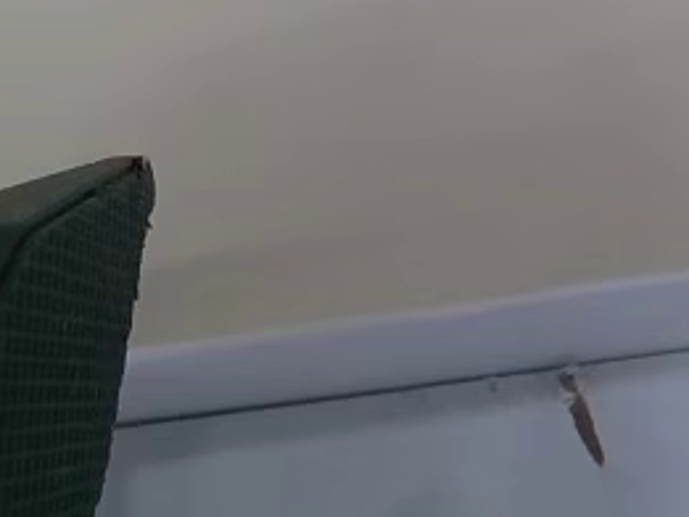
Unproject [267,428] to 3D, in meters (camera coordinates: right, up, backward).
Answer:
(-0.010, -0.023, -0.149)

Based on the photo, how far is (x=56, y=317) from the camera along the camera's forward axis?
0.264 feet

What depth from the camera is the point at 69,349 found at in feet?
0.273

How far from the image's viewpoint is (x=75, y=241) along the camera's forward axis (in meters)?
0.086

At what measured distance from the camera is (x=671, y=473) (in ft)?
0.481

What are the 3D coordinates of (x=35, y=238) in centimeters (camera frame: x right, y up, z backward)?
(-2.3, 0.2, -7.9)

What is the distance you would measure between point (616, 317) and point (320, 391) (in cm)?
4.6

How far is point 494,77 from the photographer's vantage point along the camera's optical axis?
0.181 m

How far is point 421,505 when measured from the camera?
0.474 ft

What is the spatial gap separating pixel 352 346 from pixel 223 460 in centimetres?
2.4

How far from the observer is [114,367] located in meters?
0.093

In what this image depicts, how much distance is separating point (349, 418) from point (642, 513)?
42 millimetres

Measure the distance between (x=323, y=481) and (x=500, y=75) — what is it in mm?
78

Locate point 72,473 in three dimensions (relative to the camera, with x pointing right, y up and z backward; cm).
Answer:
(-2.0, -1.6, -8.3)

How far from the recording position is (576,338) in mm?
156

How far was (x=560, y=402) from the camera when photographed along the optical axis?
0.151 meters
